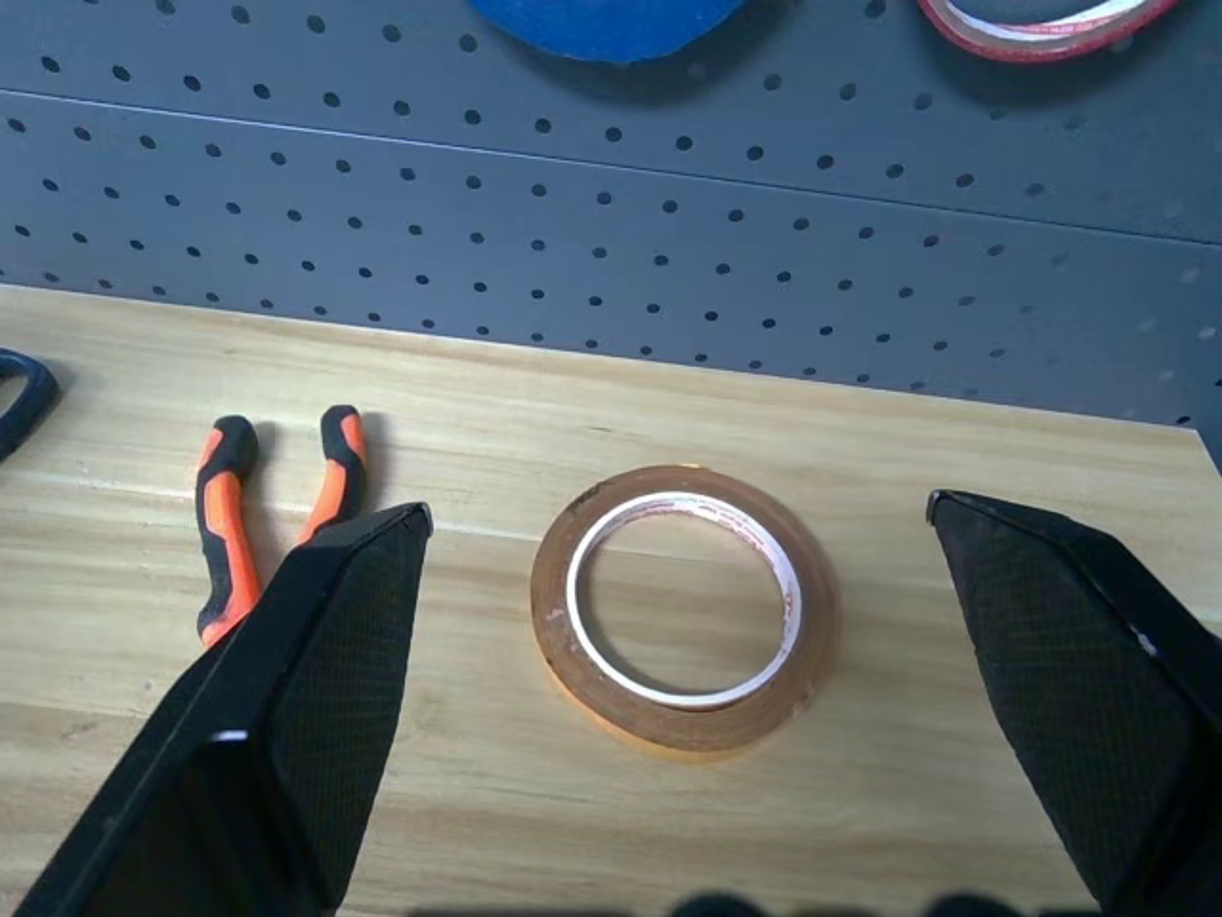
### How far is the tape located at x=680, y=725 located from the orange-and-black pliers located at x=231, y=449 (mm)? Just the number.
185

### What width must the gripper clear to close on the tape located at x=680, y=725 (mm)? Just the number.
105

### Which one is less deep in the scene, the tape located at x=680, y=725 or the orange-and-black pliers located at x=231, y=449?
tape

